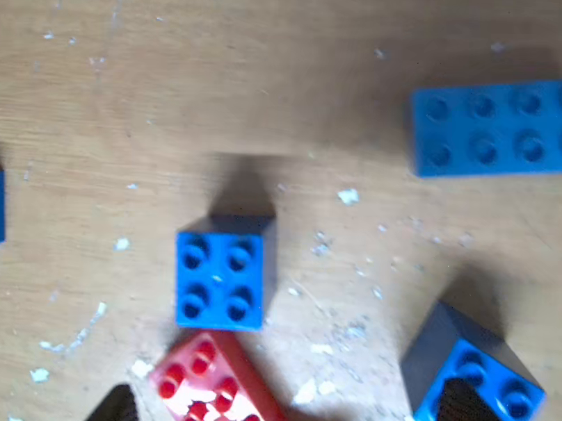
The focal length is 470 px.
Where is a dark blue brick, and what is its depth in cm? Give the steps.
Location: (502, 128)
Edges: (502, 85), (506, 173)
Apparent size = sqrt((506 - 502)^2 + (173 - 85)^2) = 88 px
Actual size: about 3.0 cm
Distance = focal length * actual size / apparent size = 470 * 3.0 / 88 = 16.0 cm
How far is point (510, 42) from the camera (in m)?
0.19
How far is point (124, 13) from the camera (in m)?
0.21
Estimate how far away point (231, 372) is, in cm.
18.5
